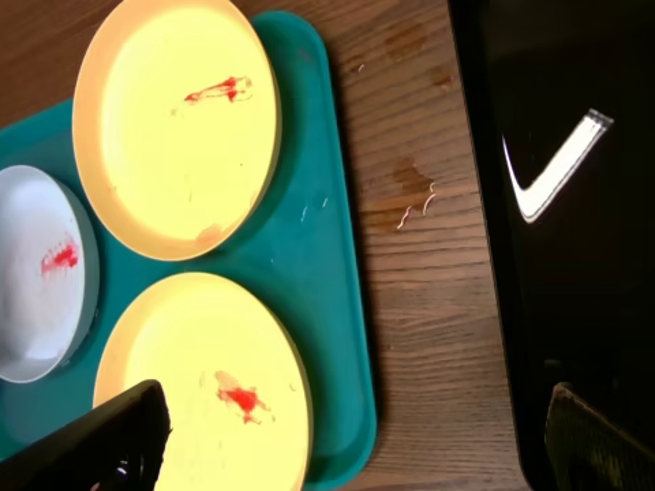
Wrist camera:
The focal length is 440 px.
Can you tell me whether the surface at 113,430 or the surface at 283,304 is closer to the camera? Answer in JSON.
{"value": "surface at 113,430"}
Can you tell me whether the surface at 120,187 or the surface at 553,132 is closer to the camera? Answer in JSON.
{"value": "surface at 553,132"}
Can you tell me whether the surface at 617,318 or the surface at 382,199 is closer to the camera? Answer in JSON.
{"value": "surface at 617,318"}
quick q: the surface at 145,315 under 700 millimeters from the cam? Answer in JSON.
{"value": true}
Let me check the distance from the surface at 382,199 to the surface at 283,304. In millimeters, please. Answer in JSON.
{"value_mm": 95}
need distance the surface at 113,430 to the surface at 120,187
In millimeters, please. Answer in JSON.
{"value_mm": 306}
